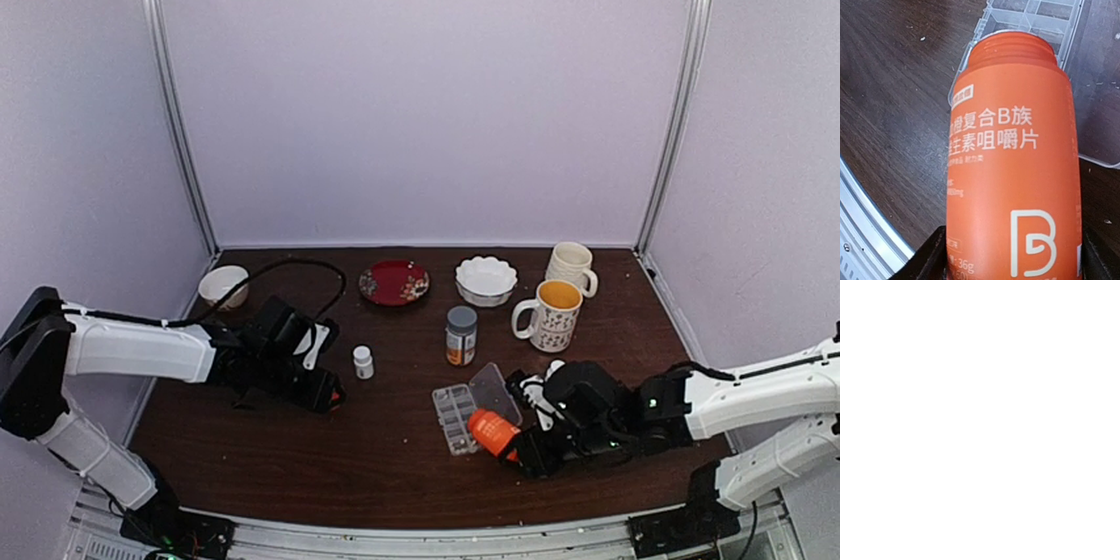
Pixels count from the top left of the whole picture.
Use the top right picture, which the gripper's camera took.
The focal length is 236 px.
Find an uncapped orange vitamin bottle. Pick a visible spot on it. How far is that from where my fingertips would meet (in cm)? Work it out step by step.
Where the fingertips would meet: at (1013, 238), depth ≈ 9.2 cm
Uncapped orange vitamin bottle: at (1013, 156), depth ≈ 7.0 cm
Forward = object depth - fingertip depth = 7.0 - 9.2 = -2.2 cm
Right of the fingertips ≈ 0.0 cm
Down from the fingertips ≈ -4.1 cm
Total distance = √(forward² + right² + down²) = √((-2.2)² + 0.0² + (-4.1)²) = 4.7 cm
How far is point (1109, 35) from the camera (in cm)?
12.3
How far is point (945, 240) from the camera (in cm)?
8.2
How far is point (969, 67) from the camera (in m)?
0.09
